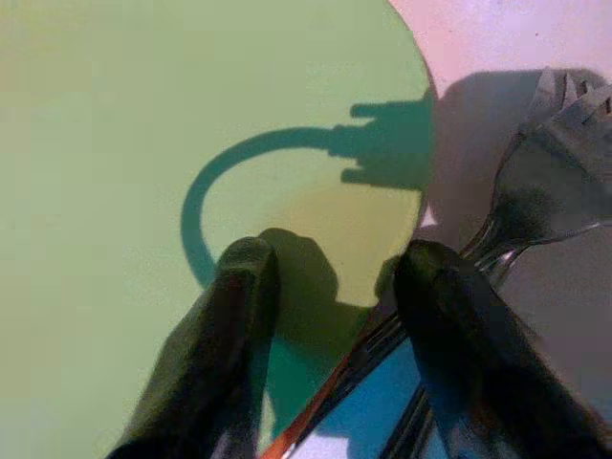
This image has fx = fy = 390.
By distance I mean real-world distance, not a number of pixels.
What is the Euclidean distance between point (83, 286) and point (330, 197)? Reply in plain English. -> It comes to 7.8 cm.
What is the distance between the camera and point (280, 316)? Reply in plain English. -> Maybe 10.1 cm.
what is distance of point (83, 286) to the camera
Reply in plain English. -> Its depth is about 11.5 cm.
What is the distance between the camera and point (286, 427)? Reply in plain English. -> Approximately 9.4 cm.
